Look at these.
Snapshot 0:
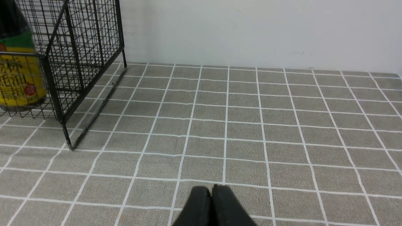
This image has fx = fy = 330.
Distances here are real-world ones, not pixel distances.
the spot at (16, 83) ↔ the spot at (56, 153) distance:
10 centimetres
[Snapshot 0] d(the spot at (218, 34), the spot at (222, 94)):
12 centimetres
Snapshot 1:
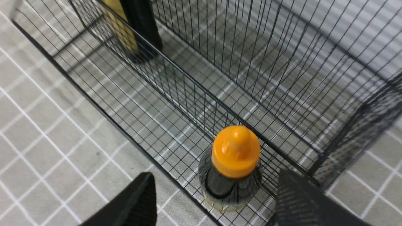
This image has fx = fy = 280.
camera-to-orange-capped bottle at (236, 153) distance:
18 centimetres
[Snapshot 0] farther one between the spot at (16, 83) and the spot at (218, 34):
The spot at (218, 34)
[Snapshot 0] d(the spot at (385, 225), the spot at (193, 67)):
40 centimetres
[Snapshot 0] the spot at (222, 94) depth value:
51 centimetres
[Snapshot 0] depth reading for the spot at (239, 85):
54 centimetres
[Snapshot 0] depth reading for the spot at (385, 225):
30 centimetres
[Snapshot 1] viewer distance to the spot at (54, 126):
40 centimetres
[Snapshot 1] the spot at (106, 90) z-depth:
42 centimetres
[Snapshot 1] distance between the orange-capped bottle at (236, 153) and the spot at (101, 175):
25 centimetres
